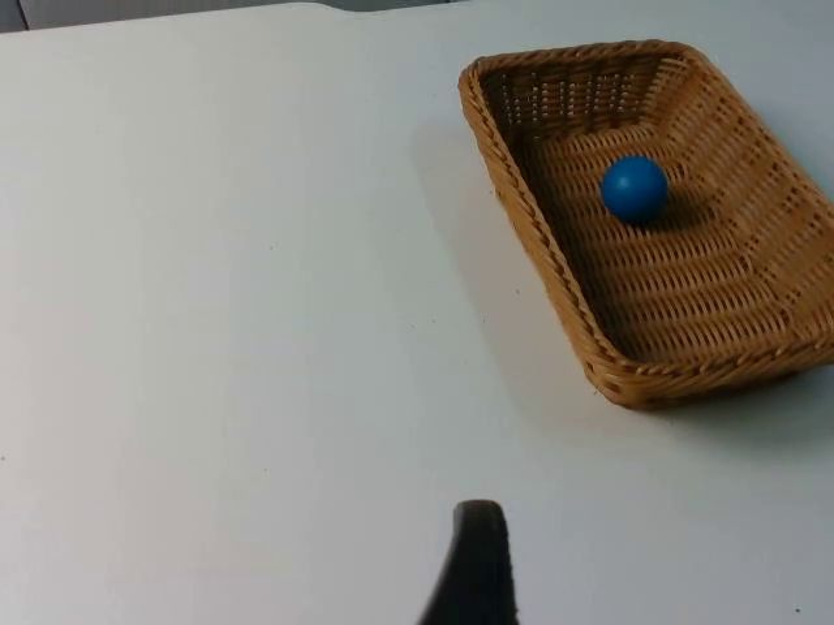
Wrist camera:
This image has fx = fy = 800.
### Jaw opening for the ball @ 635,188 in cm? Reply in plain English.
The breadth of the ball @ 635,188 is about 4.4 centimetres.

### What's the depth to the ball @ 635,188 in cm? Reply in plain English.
The camera depth at the ball @ 635,188 is 53.4 centimetres.

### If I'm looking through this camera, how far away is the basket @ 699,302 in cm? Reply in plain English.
From the viewpoint of this photo, the basket @ 699,302 is 51.8 centimetres away.

